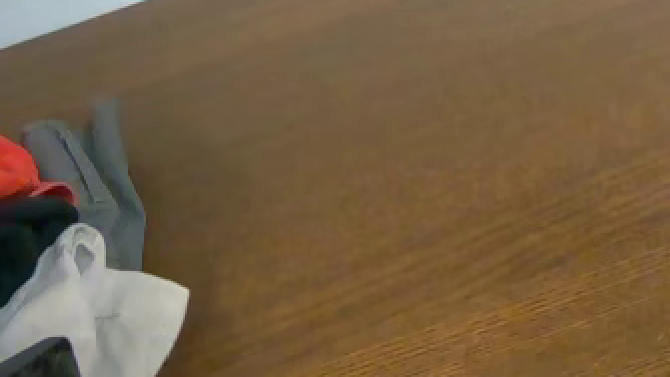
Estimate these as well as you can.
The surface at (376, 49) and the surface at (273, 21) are 10.8 centimetres apart.
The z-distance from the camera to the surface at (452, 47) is 41.3 centimetres.
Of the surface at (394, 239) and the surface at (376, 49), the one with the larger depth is the surface at (376, 49).
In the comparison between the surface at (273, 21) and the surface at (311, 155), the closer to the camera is the surface at (311, 155).
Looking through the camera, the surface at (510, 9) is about 42.6 centimetres away.
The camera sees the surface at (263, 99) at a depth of 43.3 centimetres.
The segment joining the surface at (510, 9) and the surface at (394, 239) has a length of 20.4 centimetres.
